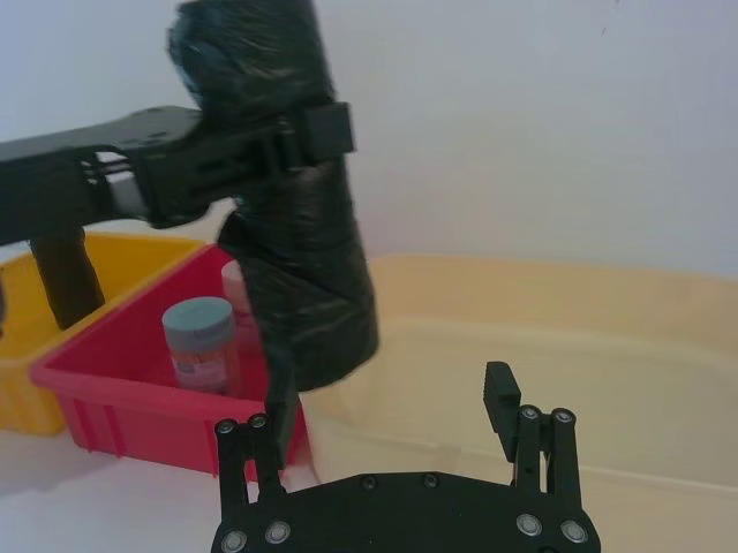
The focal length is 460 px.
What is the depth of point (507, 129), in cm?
44.8
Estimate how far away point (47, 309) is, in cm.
46.8
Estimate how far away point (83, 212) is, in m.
0.145
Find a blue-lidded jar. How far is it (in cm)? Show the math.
Position in the image: (200, 339)
Opposite edges: (168, 347), (234, 344)
Size in the image = √((234 − 168)² + (347 − 344)²) = 66 px
True size ≈ 4.5 cm
Depth = focal length × true size / size in the image = 460 × 4.5 / 66 = 31.4 cm
